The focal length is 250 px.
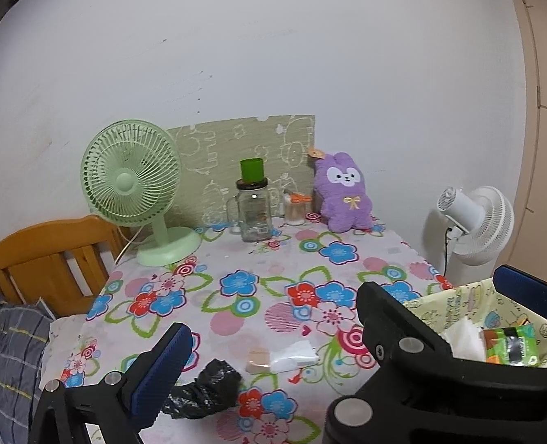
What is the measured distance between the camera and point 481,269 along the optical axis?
1005 millimetres

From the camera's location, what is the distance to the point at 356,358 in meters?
0.28

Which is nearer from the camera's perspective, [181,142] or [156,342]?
[156,342]

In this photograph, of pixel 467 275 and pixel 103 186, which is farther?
pixel 467 275

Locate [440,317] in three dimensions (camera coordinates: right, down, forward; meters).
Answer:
(0.202, 0.110, 0.240)

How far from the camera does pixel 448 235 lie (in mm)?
672

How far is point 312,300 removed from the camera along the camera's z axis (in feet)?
1.28

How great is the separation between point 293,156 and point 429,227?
59.5 centimetres

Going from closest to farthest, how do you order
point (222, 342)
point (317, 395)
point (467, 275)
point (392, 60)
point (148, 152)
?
1. point (317, 395)
2. point (222, 342)
3. point (148, 152)
4. point (392, 60)
5. point (467, 275)

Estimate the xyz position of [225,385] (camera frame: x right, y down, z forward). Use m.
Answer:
(-0.056, 0.173, 0.227)

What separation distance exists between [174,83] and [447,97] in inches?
33.28

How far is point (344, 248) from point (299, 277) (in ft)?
0.47

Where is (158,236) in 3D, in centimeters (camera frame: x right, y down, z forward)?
(-27.7, 2.7, 56.4)

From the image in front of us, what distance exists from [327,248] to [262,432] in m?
0.40

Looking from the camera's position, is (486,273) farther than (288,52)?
Yes

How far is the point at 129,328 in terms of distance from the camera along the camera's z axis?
34.7 cm

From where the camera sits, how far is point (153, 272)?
1.642ft

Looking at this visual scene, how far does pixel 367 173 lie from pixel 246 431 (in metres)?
0.71

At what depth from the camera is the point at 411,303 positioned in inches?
8.94

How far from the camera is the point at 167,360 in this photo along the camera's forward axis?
82 mm

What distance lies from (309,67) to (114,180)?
0.54 meters

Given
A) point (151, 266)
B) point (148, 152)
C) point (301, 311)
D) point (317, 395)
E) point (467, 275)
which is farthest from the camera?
point (467, 275)

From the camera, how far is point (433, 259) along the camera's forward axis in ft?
2.97
